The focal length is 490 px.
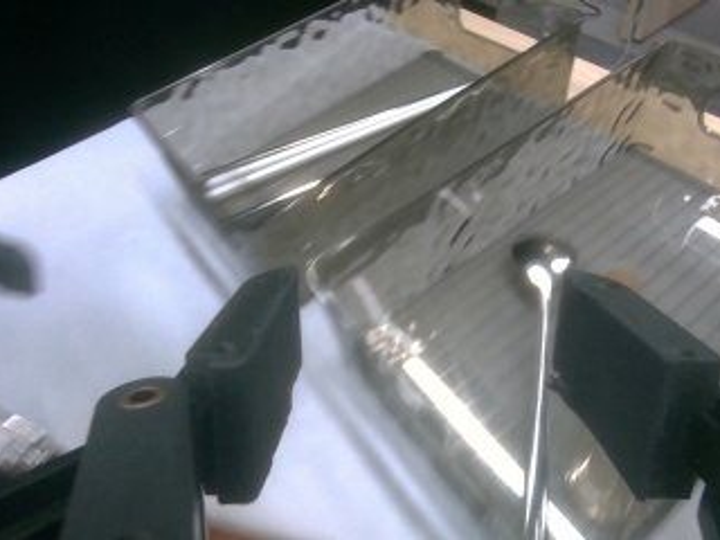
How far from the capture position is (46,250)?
358mm

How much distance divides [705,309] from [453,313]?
13.5 cm

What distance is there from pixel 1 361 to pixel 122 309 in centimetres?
7.5

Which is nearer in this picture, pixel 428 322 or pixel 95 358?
pixel 428 322

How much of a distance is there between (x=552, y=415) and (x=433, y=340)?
71 mm

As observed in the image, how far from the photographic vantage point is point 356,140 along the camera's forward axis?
1.240ft

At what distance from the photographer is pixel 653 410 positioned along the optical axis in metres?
0.071

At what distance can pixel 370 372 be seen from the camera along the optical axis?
24.1cm

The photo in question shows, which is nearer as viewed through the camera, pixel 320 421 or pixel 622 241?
pixel 320 421

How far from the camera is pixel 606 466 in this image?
21.5 centimetres

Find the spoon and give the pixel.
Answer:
(543,349)

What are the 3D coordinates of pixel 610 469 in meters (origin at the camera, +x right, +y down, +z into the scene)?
(0.113, 0.090, 0.214)

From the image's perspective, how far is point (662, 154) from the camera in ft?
1.049

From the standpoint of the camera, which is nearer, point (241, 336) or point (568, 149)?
point (241, 336)

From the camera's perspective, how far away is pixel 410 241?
249 millimetres

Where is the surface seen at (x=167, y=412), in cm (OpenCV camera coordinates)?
(-2.4, 1.8, 6.2)

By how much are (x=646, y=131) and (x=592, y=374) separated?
300 millimetres

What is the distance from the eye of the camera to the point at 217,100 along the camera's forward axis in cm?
35.0
